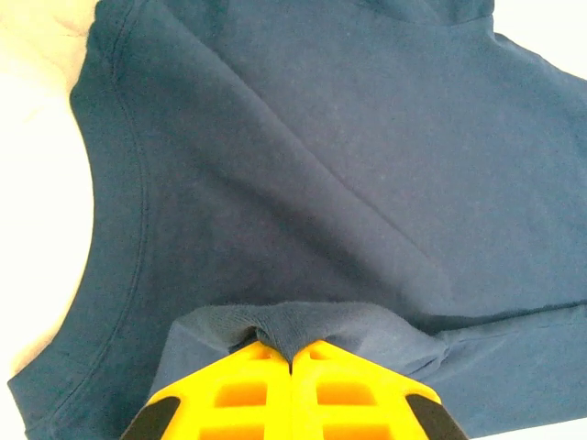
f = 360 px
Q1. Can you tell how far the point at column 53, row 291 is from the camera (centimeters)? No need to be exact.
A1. approximately 17 centimeters

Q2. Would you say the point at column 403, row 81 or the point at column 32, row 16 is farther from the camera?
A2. the point at column 403, row 81

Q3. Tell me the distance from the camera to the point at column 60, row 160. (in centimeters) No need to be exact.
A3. approximately 17 centimeters

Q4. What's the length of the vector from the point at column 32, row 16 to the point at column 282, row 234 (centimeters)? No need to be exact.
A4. approximately 16 centimeters

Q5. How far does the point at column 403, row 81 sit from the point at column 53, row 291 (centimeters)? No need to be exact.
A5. approximately 24 centimeters

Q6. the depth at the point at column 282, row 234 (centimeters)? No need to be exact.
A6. approximately 22 centimeters

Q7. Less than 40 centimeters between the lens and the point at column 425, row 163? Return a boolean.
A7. true

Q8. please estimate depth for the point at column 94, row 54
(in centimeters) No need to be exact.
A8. approximately 17 centimeters

